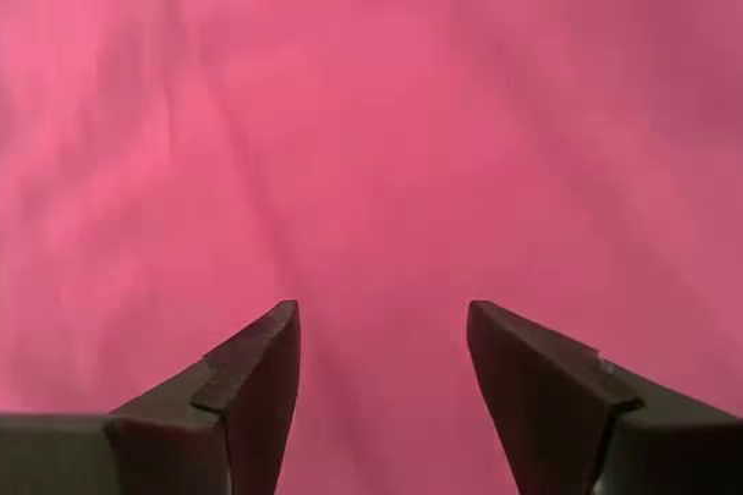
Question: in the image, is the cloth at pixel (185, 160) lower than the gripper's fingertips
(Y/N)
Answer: N

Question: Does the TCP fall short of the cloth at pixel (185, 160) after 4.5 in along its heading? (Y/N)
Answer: N

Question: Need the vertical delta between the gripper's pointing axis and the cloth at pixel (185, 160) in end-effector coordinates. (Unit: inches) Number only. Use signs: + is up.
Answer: +1.3

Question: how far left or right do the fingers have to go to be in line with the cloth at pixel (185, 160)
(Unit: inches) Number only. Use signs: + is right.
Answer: -2.7

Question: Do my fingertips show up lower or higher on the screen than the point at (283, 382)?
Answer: higher

